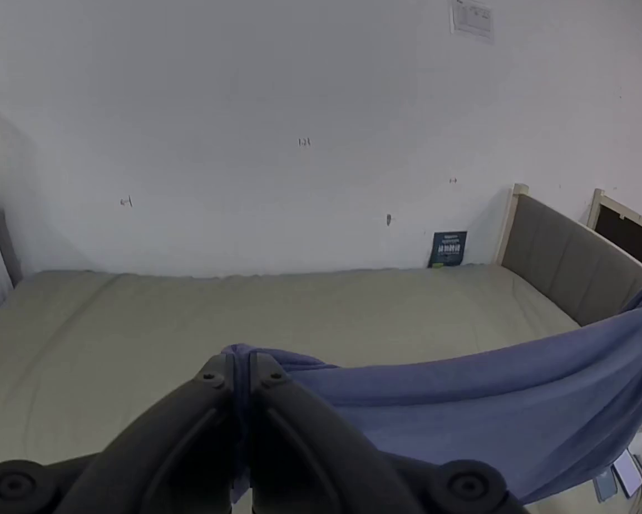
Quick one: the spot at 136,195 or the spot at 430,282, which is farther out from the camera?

The spot at 430,282.

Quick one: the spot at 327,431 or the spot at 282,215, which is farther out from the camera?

The spot at 282,215.

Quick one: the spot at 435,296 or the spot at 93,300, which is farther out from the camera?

The spot at 435,296.

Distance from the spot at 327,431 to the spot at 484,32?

142.1cm.

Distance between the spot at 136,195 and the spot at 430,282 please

113.6cm.

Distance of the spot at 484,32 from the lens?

95.2cm.

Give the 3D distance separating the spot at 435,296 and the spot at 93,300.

116.7cm.

